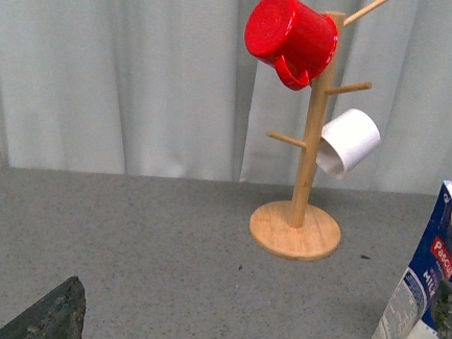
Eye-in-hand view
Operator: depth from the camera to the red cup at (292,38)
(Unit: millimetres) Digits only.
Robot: 393
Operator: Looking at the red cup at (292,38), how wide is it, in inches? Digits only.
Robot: 3.6
